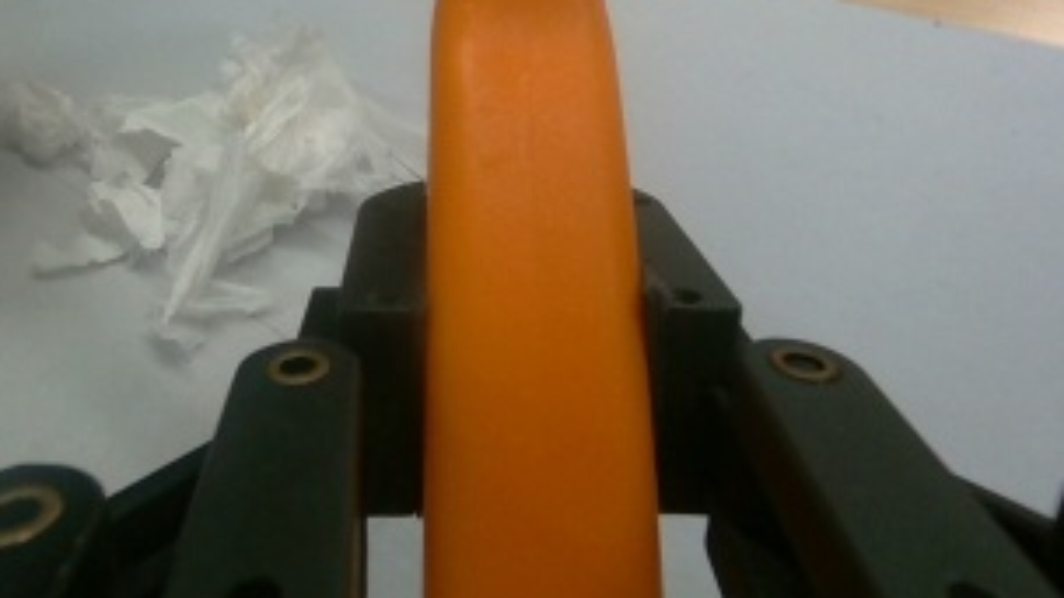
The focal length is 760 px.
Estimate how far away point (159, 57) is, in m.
0.39
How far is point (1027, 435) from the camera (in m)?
0.20
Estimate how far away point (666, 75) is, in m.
0.33
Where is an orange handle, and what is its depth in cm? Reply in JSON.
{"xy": [544, 508], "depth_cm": 6.9}
